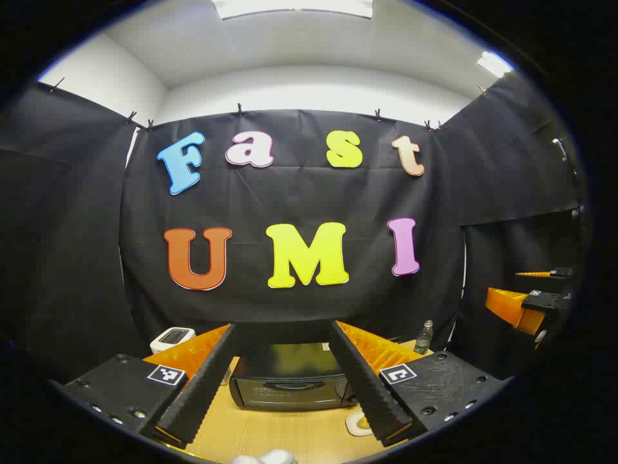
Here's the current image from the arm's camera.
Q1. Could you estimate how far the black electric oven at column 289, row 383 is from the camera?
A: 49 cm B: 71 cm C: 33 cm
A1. C: 33 cm

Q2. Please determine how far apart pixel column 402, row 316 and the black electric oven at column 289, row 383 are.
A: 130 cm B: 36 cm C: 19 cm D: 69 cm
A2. D: 69 cm

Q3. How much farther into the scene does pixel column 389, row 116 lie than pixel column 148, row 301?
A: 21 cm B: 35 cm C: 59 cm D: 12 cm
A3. B: 35 cm

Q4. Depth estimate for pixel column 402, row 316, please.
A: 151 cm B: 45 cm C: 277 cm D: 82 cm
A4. D: 82 cm

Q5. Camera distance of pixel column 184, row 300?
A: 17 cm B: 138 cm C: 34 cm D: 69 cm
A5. D: 69 cm

